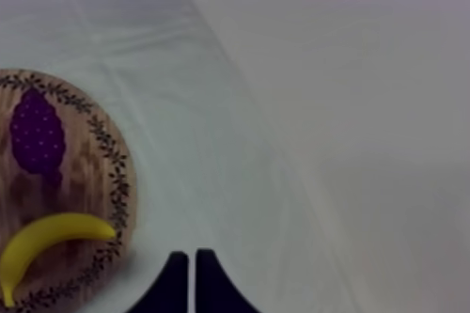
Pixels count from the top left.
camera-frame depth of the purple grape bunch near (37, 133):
361 mm
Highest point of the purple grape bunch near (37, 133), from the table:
47 mm
